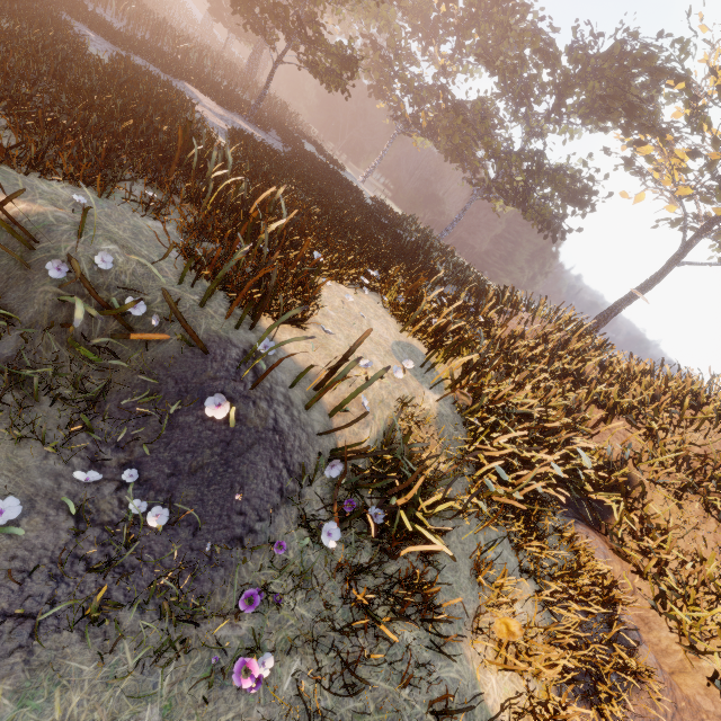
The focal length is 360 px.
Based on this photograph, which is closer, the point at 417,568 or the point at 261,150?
the point at 417,568

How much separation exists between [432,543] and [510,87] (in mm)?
35053

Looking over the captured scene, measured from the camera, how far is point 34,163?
476 centimetres

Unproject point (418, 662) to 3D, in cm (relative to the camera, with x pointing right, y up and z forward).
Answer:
(60, -314, 375)

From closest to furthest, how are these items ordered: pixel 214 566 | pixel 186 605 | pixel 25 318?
pixel 186 605 → pixel 214 566 → pixel 25 318

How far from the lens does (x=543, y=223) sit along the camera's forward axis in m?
29.9

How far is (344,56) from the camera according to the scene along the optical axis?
17094mm

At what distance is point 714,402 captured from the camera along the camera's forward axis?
34.8ft

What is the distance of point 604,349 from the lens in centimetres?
1391

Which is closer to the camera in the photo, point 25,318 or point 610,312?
point 25,318

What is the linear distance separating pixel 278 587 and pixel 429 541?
1986 mm

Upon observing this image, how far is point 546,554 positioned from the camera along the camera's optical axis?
6.40 meters

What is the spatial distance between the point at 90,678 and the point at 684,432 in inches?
511

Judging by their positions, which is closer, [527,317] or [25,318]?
[25,318]

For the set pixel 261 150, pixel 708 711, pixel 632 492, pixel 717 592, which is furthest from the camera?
pixel 261 150

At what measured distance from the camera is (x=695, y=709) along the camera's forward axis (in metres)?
6.10

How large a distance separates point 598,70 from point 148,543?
36.5 meters

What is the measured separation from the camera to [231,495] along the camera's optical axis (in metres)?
3.76

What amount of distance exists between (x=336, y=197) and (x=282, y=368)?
12658mm

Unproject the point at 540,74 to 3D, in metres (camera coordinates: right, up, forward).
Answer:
(13.90, 22.09, 27.89)

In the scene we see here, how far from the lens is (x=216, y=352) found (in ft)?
14.6

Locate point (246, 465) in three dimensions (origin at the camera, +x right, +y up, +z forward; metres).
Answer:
(-1.23, -1.14, 3.89)

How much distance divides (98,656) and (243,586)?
116cm
